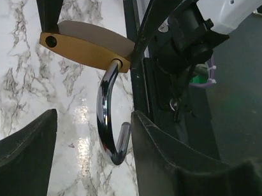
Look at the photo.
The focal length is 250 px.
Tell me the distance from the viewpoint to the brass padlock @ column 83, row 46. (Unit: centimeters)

Approximately 16.7 cm.

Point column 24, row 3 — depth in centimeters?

It's about 42.9 cm away.

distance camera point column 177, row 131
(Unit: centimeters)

Close to 45.4 cm.

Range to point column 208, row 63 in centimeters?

The camera is 56.1 cm from point column 208, row 63.

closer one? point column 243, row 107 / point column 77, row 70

Point column 77, row 70, by the look of it.

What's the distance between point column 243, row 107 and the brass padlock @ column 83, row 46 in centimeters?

Just about 46.6 cm.

